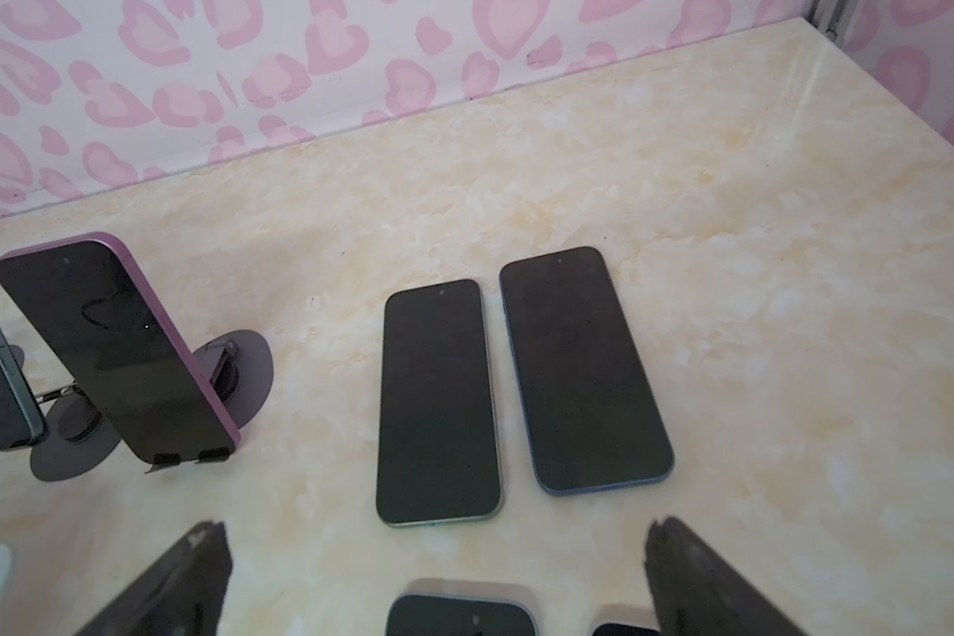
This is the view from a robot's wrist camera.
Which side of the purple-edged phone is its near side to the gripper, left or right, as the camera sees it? right
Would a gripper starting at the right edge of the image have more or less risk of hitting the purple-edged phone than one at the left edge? less
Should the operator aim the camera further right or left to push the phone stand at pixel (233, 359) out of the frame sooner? right
